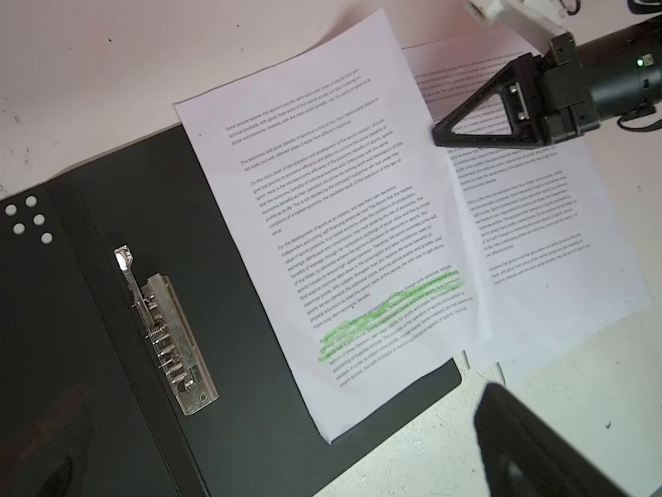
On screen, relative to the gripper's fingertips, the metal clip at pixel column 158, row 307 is higher.
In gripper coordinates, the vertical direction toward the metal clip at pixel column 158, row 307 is down.
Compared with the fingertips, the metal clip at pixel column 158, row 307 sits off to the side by 9.2 cm to the left.
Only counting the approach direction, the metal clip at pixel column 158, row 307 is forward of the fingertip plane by 17.5 cm.
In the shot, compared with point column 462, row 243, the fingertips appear lower.
